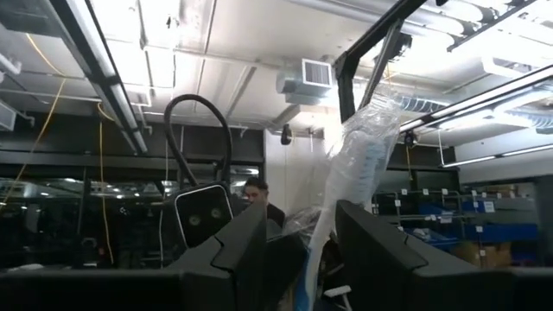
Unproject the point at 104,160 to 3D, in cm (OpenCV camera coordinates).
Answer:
(-283.6, 3.5, 452.4)

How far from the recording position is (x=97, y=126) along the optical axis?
4.616 m

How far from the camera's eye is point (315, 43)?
2.923m

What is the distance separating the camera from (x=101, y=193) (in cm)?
437.1

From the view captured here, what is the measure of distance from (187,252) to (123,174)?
516.2cm

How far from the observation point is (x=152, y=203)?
454.1 cm

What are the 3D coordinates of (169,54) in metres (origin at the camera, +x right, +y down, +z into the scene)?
(-1.176, -1.120, 3.018)

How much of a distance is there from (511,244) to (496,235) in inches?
11.05

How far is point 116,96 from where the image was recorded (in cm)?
227.7

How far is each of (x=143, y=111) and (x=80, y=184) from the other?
59.82 inches

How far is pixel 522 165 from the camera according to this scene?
4941 mm

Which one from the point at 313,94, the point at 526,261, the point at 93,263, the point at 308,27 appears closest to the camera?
the point at 308,27

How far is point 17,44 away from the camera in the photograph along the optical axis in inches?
110.56

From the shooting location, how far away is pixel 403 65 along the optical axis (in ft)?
10.264

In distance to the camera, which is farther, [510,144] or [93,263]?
[510,144]

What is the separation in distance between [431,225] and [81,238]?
5.627m

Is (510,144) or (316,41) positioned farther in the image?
(510,144)

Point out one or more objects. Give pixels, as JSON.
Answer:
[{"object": "clear wrapper", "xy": [333, 217]}]
